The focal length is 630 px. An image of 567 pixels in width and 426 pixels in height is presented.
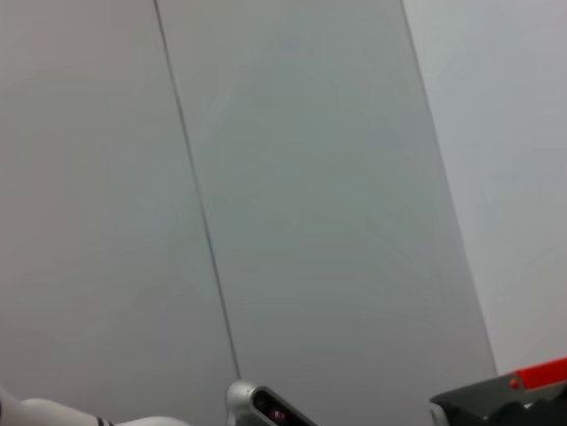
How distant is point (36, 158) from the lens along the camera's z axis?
0.889m

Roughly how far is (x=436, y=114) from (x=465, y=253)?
22.9 cm

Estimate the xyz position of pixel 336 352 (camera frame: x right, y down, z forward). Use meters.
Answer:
(0.077, 0.202, 0.908)

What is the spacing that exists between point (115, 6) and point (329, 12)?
1.095ft

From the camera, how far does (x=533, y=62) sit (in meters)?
0.802

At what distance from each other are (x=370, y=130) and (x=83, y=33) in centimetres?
45.1

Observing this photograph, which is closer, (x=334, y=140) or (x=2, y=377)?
(x=2, y=377)

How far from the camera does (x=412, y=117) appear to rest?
1.012 m

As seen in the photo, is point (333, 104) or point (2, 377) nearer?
point (2, 377)

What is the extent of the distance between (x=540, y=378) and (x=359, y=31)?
611mm

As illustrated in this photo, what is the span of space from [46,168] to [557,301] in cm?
70.5

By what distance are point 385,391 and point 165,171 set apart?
1.477ft

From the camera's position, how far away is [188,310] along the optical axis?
0.886 meters

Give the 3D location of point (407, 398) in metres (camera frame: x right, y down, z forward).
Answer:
(0.180, 0.269, 0.911)

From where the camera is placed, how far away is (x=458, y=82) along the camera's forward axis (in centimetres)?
95.5

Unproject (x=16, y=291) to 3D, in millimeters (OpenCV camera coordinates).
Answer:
(-351, 103, 849)

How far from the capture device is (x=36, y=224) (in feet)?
2.858

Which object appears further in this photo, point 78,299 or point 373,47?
point 373,47

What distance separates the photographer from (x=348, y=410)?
2.925 feet

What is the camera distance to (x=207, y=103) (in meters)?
0.956

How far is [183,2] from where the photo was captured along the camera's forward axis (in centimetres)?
98.2
